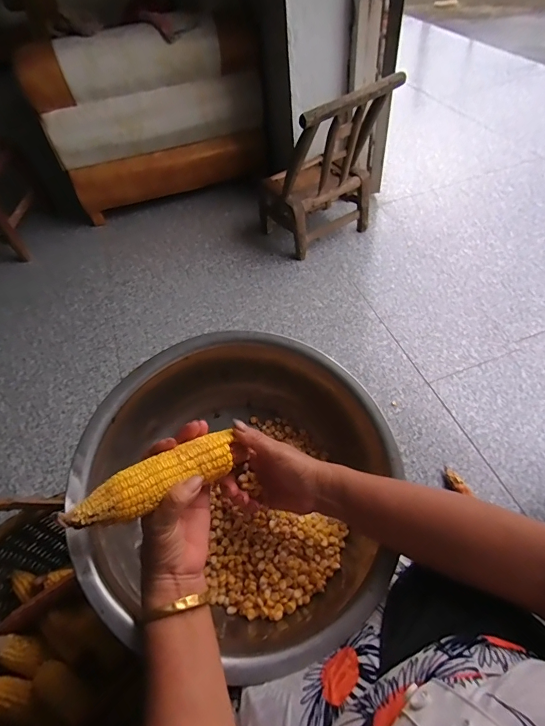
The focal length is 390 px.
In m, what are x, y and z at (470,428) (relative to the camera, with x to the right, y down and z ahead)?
(0.471, 0.157, 0.922)

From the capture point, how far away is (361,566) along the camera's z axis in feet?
1.522

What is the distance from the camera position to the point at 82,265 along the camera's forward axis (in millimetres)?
1381

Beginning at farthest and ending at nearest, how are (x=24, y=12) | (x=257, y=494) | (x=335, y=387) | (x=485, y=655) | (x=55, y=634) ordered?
(x=24, y=12), (x=55, y=634), (x=335, y=387), (x=257, y=494), (x=485, y=655)

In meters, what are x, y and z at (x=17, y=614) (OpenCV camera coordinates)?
(-0.385, 0.380, 0.584)

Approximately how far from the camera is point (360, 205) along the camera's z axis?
128.9 centimetres

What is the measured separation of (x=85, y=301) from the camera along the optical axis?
126.3 centimetres

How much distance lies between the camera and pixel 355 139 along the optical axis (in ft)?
3.544

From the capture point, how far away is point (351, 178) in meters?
1.228

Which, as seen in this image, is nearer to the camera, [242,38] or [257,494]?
[257,494]

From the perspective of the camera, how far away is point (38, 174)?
4.744ft

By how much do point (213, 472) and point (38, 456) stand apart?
80.8 centimetres

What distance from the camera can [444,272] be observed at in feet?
4.031

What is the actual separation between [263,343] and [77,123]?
1209 mm

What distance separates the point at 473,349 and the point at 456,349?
0.043 metres

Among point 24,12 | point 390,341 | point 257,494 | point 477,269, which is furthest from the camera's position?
point 24,12

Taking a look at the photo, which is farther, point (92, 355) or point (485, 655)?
point (92, 355)

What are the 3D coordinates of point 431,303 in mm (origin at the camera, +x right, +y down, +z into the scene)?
(476, -179, 1156)

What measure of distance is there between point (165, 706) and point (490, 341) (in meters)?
1.074

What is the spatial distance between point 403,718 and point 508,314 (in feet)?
3.708

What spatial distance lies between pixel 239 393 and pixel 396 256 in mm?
974

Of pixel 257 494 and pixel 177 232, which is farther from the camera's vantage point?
pixel 177 232

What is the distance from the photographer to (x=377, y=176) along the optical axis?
140.1cm
